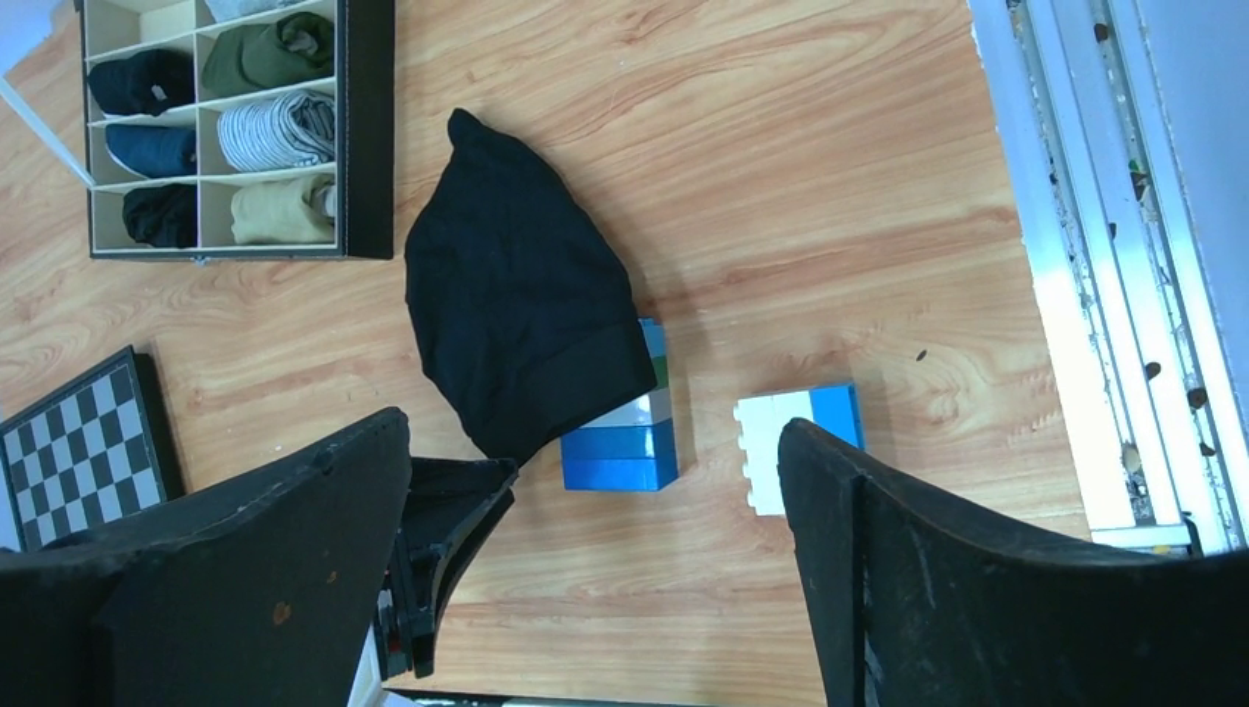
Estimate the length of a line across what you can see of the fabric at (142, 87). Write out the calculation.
Actual size ≈ 4.9 cm
Opposite edges: (136, 54), (148, 113)
Size in pixels = sqrt((148 - 136)^2 + (113 - 54)^2) = 60 px
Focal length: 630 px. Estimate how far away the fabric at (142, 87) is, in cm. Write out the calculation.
Distance = focal length * actual size / size in pixels = 630 * 4.9 / 60 = 51.5 cm
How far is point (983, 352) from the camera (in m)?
0.319
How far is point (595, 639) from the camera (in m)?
0.426
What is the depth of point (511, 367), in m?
0.397
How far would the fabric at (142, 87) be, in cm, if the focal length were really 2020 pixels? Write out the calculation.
Distance = focal length * actual size / size in pixels = 2020 * 4.9 / 60 = 165.0 cm
